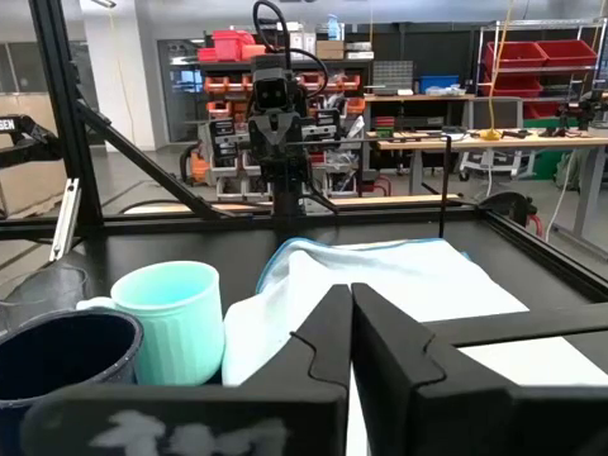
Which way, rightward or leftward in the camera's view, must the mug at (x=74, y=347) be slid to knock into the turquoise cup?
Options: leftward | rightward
rightward
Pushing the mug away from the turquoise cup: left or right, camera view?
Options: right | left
left
